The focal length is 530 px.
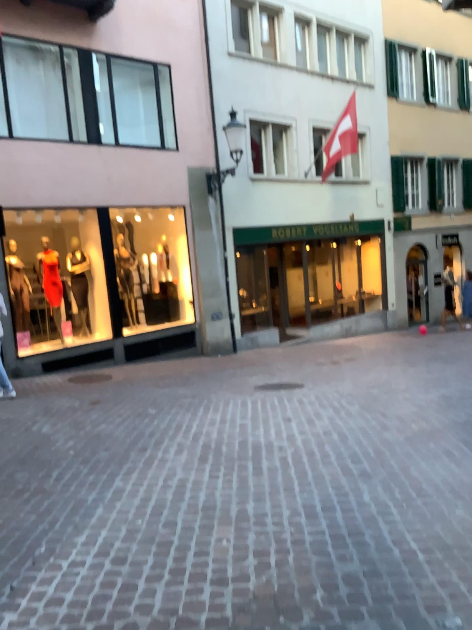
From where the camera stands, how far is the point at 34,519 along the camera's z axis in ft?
10.5

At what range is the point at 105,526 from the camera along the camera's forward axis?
3049 millimetres

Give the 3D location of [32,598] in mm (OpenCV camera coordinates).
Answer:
(-933, 1331, 2416)

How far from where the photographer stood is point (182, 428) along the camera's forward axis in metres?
4.83

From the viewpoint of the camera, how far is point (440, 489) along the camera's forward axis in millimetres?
3371

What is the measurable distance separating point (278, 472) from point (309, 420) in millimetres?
1218

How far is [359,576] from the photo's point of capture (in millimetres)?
2436

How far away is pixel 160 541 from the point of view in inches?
112

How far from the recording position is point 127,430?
480 centimetres

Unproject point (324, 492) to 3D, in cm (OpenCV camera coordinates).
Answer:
(57, 118, 337)

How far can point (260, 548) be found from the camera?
2713 mm

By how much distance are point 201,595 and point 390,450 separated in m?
2.22

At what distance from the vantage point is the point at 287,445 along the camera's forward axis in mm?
4297

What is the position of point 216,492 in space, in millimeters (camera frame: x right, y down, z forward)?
(-122, 1208, 3451)
